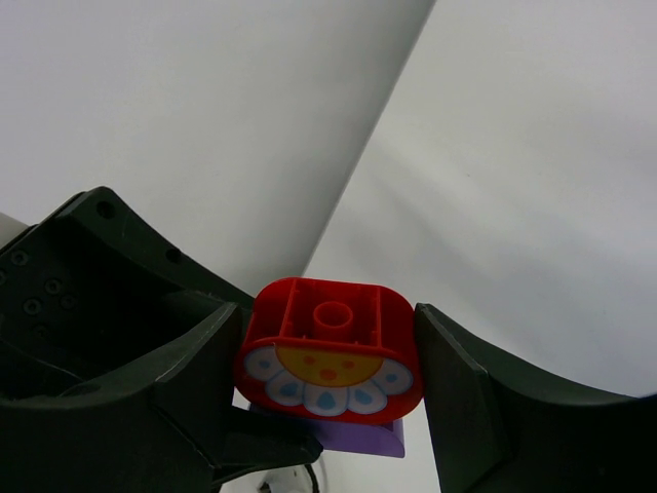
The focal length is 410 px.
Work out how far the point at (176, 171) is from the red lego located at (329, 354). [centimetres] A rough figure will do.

46 cm

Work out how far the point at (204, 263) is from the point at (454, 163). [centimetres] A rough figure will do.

40 cm

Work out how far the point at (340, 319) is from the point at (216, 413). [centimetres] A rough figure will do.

5 cm

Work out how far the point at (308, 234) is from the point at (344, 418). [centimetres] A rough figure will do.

54 cm

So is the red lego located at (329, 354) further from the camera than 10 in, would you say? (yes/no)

no

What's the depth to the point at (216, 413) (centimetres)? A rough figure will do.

11 cm

